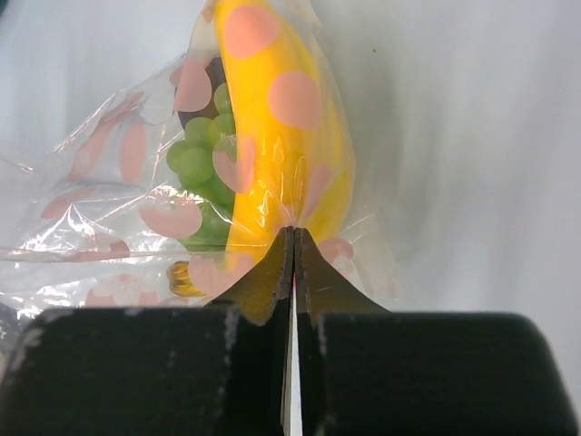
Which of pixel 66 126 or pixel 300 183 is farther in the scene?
pixel 66 126

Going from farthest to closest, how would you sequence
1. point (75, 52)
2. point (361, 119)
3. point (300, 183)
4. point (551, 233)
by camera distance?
point (75, 52), point (361, 119), point (551, 233), point (300, 183)

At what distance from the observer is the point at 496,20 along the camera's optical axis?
0.21m

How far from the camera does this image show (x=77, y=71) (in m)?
0.37

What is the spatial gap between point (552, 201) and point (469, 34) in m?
0.12

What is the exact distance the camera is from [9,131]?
1.376 ft

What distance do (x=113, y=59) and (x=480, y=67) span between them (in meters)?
0.34

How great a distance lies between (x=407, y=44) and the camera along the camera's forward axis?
23.5cm

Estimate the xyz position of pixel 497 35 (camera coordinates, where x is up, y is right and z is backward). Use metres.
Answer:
(0.112, 0.137, -0.213)

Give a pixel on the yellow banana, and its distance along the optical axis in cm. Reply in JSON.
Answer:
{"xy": [290, 135], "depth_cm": 14.8}

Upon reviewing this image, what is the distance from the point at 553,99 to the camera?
7.91 inches

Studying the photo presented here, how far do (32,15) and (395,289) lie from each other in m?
0.49

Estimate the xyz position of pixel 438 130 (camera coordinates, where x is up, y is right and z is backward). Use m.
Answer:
(0.054, 0.104, -0.228)

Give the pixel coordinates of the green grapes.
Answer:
[195,159]

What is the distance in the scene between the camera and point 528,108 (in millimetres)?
206

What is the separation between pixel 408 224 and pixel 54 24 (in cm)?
44.3

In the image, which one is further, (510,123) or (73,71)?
(73,71)

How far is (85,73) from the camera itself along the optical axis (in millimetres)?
365

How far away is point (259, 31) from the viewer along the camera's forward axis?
6.16 inches
